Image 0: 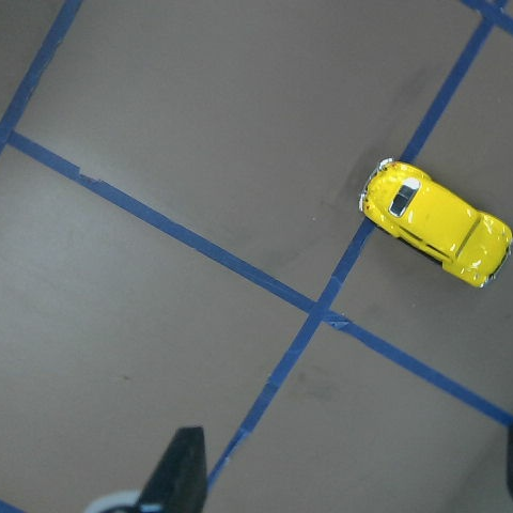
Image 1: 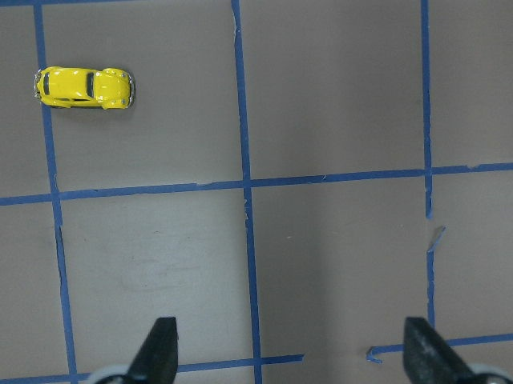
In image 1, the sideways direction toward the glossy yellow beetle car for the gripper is left.
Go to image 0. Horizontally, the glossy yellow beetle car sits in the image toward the right.
